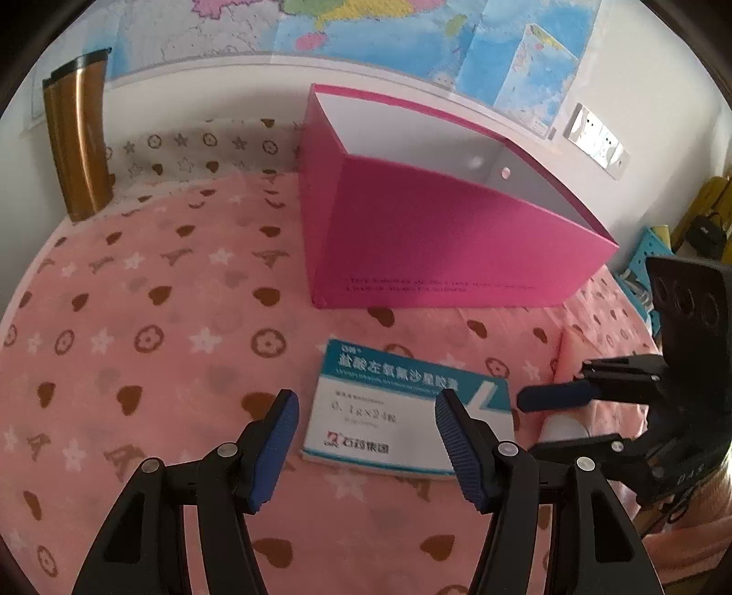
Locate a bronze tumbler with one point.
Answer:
[77,142]

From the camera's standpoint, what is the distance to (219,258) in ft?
0.624

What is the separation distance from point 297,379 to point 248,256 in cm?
10.8

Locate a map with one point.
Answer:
[366,32]

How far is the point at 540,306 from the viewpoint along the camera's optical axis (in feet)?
0.857

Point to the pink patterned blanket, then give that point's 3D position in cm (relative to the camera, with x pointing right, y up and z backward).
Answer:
(160, 320), at (-13.2, 0.1, -14.5)

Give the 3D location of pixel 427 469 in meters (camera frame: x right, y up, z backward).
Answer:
(0.029, -0.070, -0.119)

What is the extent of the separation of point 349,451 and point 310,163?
0.659ft

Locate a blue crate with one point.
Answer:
(643, 249)

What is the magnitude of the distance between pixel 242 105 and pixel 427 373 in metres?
0.370

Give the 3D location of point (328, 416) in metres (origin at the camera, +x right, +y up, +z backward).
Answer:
(-0.018, -0.044, -0.125)

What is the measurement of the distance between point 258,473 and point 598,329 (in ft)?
1.277

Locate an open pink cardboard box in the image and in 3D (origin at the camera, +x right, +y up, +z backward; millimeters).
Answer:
(438, 247), at (43, 44, -160)

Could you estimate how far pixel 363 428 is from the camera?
12.5cm

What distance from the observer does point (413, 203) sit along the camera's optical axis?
13.0 centimetres

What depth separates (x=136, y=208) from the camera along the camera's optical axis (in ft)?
0.664

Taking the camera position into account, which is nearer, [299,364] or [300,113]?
[299,364]

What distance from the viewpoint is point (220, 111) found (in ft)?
0.813

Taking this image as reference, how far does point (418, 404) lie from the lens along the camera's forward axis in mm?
141

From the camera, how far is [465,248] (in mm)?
164

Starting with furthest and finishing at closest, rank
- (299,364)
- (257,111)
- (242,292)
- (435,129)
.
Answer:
(435,129) → (257,111) → (242,292) → (299,364)
